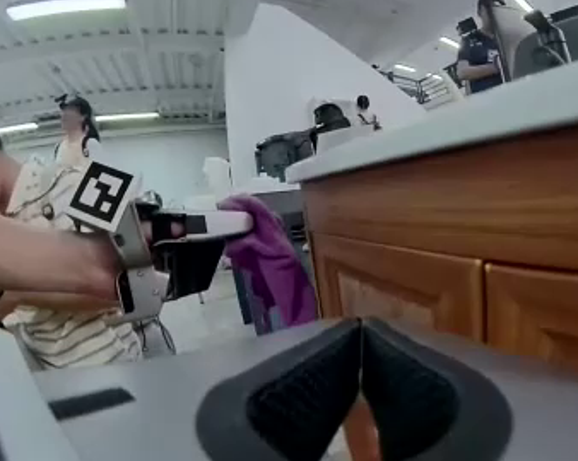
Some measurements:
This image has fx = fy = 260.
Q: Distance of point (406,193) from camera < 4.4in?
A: no
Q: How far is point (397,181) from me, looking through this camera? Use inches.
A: Roughly 8in from the viewpoint.
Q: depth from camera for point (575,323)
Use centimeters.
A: Roughly 8cm.
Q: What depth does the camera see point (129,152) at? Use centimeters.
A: About 507cm from the camera.
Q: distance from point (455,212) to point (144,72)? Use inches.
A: About 189in.
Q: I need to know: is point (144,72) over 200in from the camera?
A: no
